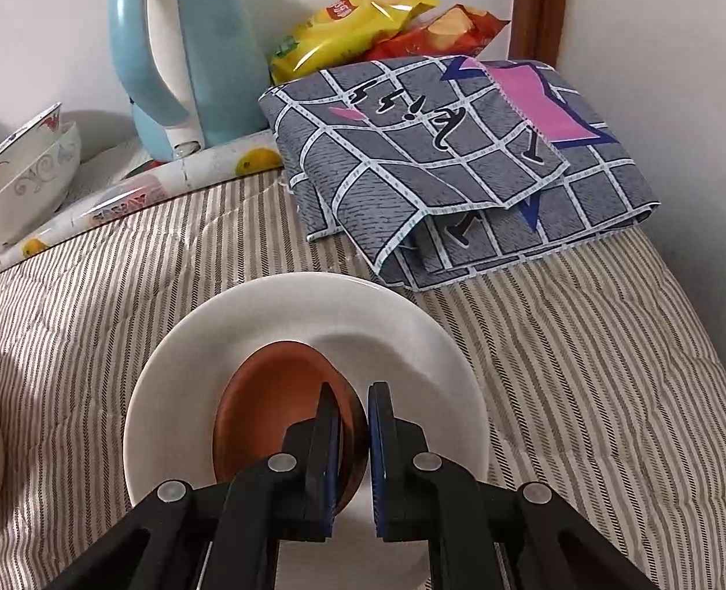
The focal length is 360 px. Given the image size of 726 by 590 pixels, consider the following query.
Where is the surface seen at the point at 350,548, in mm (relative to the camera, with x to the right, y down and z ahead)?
(-4, 93, 107)

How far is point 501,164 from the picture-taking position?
214 millimetres

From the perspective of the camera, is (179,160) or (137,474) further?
(179,160)

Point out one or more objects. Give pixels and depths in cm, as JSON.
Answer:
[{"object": "folded grey cloth", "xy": [452, 157], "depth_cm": 21.1}, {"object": "white bowl", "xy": [301, 313], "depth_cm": 13.5}]

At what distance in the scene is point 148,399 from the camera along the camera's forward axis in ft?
0.35

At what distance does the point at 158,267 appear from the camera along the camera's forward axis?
0.22m

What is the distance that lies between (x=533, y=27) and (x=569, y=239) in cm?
37.2

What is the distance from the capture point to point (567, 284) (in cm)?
20.0

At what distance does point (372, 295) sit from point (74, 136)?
37.9cm

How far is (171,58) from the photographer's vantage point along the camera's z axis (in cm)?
20.1

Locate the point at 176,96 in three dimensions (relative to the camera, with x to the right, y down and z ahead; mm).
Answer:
(-146, -158, 221)

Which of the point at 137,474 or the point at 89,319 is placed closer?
the point at 137,474

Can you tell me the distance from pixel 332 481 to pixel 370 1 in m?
0.38

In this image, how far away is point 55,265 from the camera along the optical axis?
231mm

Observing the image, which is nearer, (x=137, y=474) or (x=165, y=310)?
(x=137, y=474)

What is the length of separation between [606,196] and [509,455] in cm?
19.1

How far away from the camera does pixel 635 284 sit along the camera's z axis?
197 mm

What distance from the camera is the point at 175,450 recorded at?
10.8 centimetres
